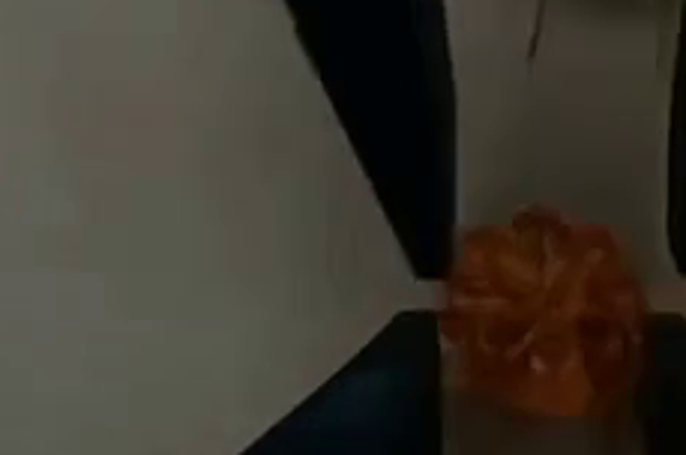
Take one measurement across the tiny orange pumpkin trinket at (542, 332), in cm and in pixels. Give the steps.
Physical span ≈ 2.2 cm
Endpoints: (528, 410), (563, 219)
Apparent span = √((563 - 528)² + (410 - 219)²) = 194 px
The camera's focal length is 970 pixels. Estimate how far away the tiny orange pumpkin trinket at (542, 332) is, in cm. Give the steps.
Depth = focal length × physical span / apparent span = 970 × 2.2 / 194 = 11.0 cm
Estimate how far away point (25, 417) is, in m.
0.111
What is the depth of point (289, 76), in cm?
12.9
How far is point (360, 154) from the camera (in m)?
0.097
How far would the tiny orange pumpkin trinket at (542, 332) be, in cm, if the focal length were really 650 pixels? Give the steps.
Depth = focal length × physical span / apparent span = 650 × 2.2 / 194 = 7.4 cm
